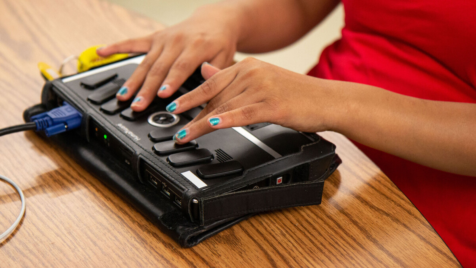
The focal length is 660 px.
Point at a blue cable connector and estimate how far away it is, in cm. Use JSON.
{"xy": [58, 120], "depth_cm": 59.8}
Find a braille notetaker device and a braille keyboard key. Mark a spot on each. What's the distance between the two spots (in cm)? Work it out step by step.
Braille notetaker device: at (190, 167), depth: about 53.1 cm
Braille keyboard key: at (219, 170), depth: about 52.4 cm
Offset in the image plane: about 2.4 cm
Depth offset = 53.1 - 52.4 = 0.7 cm
Straight-line distance = sqrt(offset in the image plane^2 + depth offset^2) = sqrt(2.4^2 + 0.7^2) = 2.5 cm
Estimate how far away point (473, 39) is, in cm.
60.8
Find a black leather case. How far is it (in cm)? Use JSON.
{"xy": [209, 198], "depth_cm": 50.2}
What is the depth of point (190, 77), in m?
0.672
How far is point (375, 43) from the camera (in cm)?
69.8
